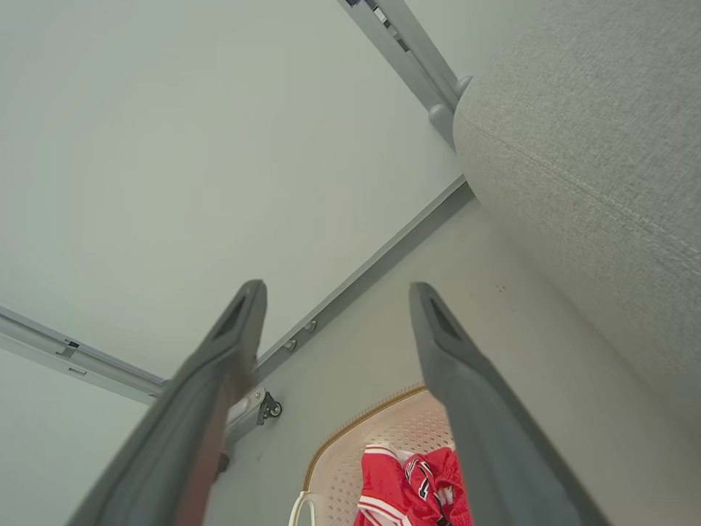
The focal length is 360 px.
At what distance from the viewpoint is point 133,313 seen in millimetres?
821

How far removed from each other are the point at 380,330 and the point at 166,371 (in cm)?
59.8

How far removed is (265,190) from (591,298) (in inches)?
23.35

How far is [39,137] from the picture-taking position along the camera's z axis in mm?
590

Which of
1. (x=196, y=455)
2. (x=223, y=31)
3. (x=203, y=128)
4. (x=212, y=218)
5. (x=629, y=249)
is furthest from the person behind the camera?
(x=212, y=218)

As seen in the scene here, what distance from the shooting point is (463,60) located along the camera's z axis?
0.658 meters

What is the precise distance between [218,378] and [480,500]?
5.6cm

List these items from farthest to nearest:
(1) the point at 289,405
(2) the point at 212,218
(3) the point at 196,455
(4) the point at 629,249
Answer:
1. (1) the point at 289,405
2. (2) the point at 212,218
3. (4) the point at 629,249
4. (3) the point at 196,455

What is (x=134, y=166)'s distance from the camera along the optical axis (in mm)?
650

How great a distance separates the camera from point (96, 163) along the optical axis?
0.633 m

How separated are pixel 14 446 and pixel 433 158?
968 millimetres

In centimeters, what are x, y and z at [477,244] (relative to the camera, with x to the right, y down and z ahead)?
(25.5, -3.7, 74.2)

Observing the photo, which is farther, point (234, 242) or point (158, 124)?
point (234, 242)

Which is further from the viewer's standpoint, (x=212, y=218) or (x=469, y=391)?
(x=212, y=218)

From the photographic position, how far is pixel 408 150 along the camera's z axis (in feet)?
2.400

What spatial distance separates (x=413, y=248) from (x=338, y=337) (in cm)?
29.0

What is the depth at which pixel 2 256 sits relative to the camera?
68.6cm

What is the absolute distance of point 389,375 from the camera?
0.716m

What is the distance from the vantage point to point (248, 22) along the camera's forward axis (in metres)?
0.569

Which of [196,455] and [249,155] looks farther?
[249,155]

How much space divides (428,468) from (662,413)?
0.883 ft

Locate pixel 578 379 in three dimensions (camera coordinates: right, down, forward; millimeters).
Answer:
(297, 152, 484)

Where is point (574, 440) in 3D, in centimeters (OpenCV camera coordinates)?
(27.3, 21.7, 45.0)
